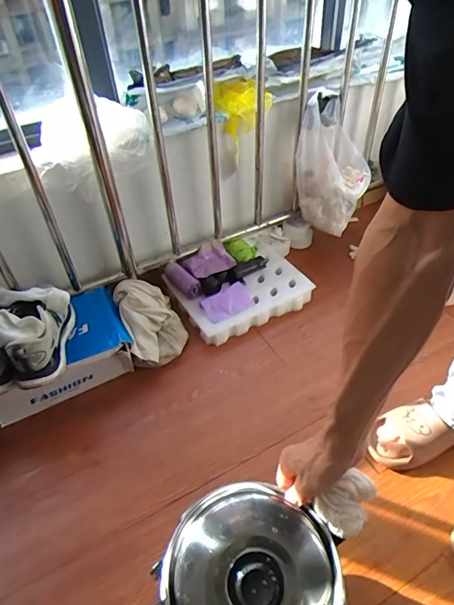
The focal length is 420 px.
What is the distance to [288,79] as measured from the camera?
3.474 ft

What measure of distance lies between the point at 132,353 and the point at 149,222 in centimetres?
34.7

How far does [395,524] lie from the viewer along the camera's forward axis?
2.371ft

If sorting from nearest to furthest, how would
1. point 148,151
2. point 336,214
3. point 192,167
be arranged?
1. point 148,151
2. point 192,167
3. point 336,214

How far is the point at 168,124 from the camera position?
36.60 inches

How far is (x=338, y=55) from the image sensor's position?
105.3 centimetres

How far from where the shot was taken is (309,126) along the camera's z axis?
106.0 centimetres

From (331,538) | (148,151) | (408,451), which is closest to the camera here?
(331,538)

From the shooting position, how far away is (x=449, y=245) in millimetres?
336

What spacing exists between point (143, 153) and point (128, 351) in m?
0.44

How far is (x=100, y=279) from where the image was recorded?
1053mm

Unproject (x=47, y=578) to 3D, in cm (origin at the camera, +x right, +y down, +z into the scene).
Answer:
(-29.1, 44.7, 67.5)

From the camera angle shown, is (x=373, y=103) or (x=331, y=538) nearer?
(x=331, y=538)

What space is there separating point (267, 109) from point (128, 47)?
918 mm

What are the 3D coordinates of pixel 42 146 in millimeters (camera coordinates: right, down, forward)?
(-374, -317, 841)

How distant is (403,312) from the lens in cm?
37.2

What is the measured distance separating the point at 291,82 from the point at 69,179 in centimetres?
62.1

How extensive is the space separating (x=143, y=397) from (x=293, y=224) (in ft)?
2.25

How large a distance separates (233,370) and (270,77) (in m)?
0.71

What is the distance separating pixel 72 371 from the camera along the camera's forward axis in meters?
0.86

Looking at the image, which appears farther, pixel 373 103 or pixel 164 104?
pixel 373 103

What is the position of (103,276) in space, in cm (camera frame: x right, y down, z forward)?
(-32.3, -6.6, 108.2)
